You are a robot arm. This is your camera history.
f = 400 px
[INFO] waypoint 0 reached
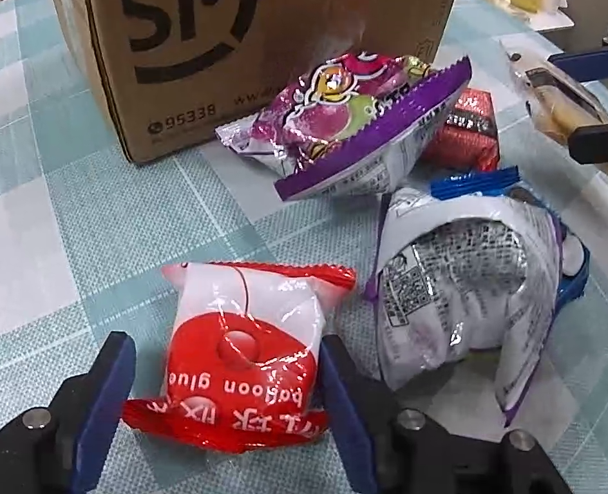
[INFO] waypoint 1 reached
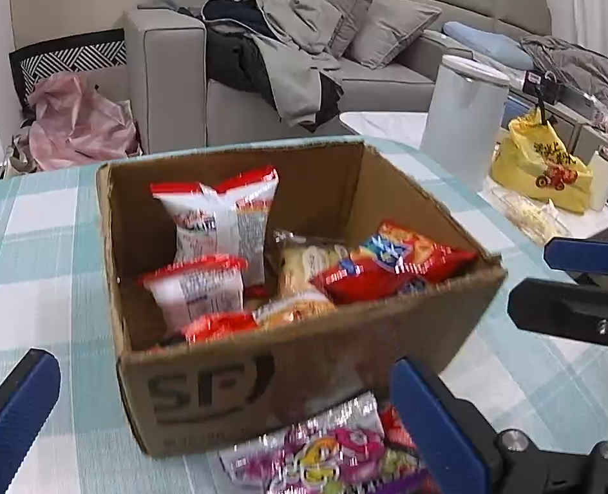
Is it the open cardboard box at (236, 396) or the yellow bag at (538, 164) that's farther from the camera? the yellow bag
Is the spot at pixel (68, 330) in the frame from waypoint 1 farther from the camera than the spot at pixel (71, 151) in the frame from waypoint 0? yes
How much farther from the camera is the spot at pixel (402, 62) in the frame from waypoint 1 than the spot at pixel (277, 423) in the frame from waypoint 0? 2041 mm
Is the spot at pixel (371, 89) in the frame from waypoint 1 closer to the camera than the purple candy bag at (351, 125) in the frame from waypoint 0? no
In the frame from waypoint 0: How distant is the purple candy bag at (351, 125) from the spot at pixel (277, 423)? roughly 132 mm
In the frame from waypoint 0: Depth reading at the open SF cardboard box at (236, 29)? roughly 181 mm
